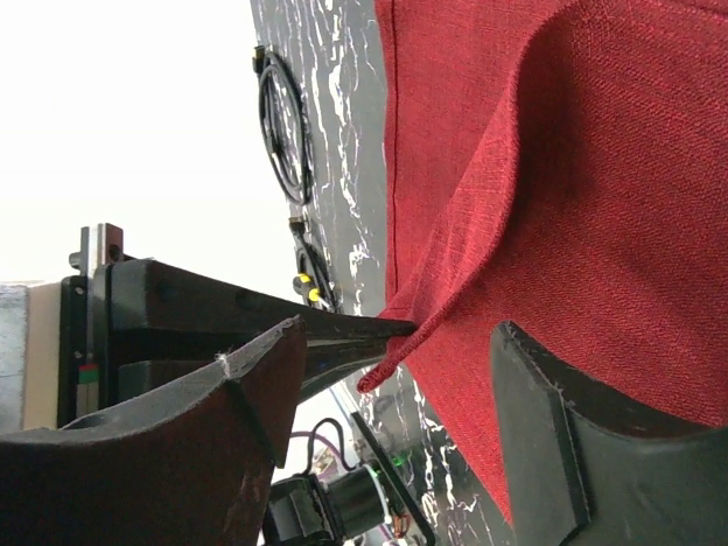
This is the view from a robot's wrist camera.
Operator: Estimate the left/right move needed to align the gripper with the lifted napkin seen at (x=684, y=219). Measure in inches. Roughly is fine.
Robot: Right by 3 in
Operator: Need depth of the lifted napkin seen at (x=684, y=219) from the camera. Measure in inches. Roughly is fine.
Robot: Around 6 in
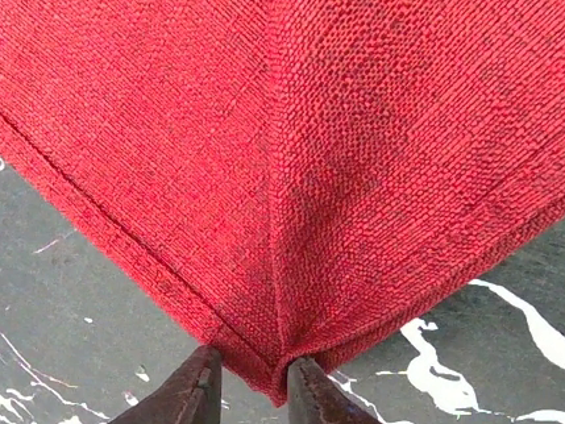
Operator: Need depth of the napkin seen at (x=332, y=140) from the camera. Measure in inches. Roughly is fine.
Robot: Around 4 in
